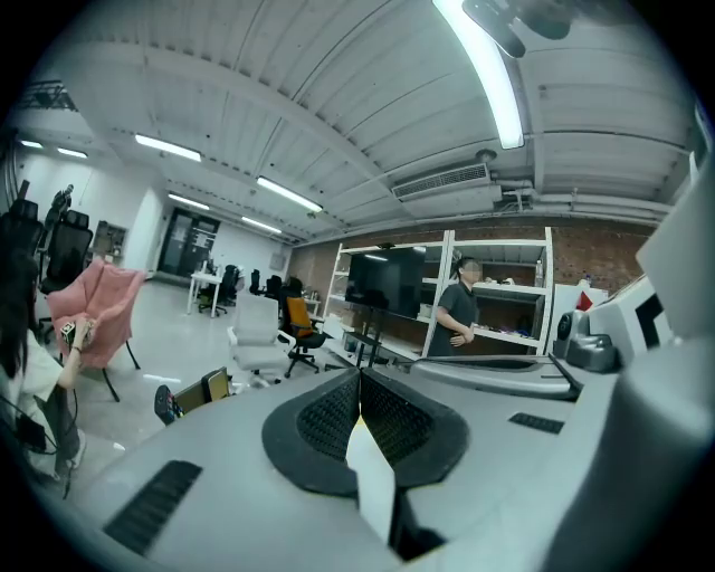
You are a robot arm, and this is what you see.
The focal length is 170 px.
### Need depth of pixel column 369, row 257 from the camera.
2170 mm

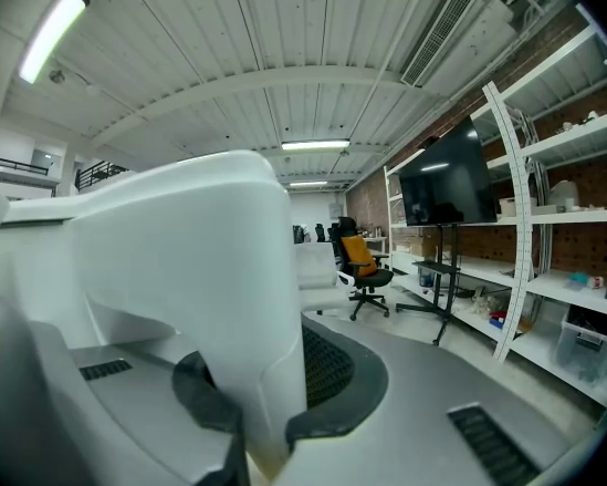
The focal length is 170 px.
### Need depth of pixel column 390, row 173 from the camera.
2337 mm

